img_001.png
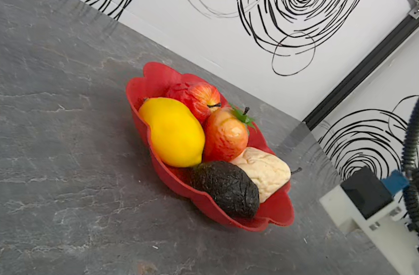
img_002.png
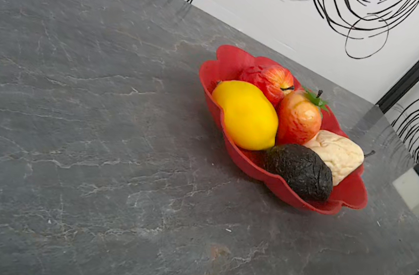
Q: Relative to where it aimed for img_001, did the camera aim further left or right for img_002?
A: left
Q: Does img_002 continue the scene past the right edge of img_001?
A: no
